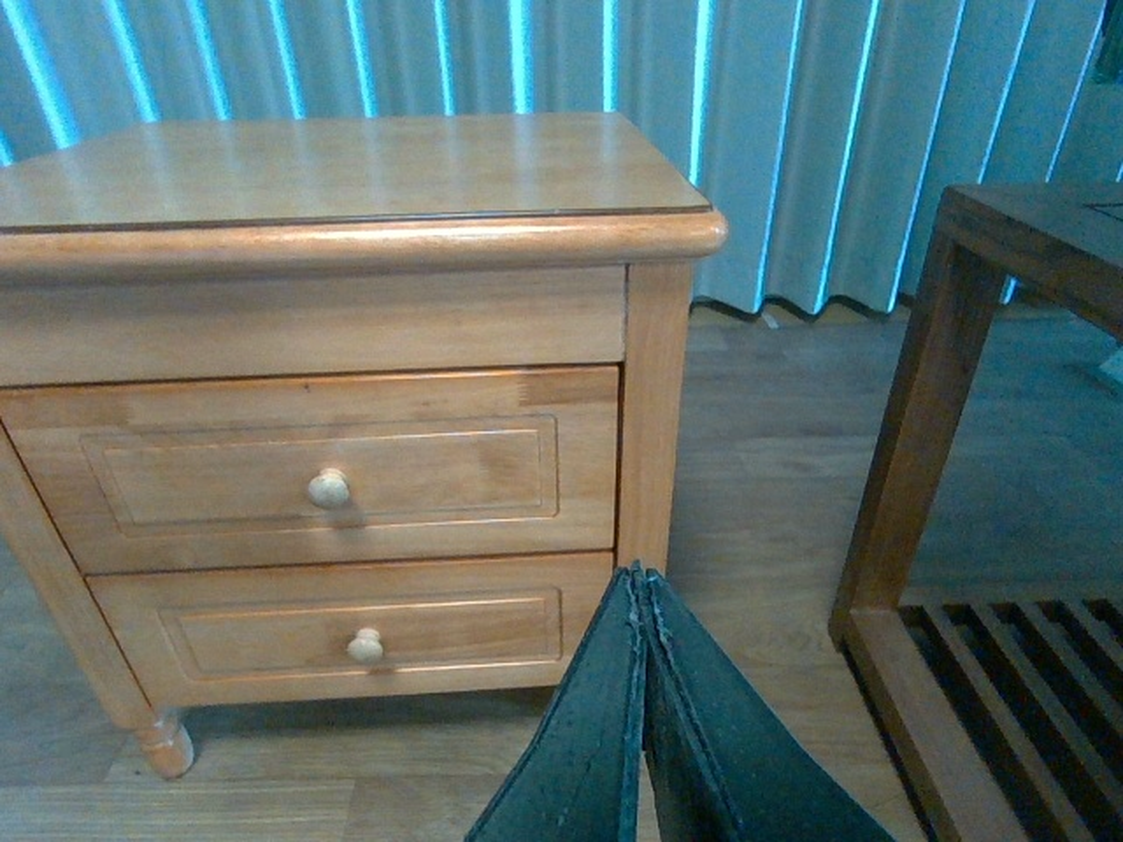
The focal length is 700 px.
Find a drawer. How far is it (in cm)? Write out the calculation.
Pixel: (481, 463)
Opposite edges: (35, 483), (615, 457)
Span in pixels = √((615 - 35)² + (483 - 457)²) = 581 px
Real span ≈ 37.1 cm
Depth = focal length × real span / span in pixels = 700 × 37.1 / 581 = 44.7 cm
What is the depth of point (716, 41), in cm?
121.2
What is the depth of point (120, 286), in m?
0.38
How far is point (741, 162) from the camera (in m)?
1.31
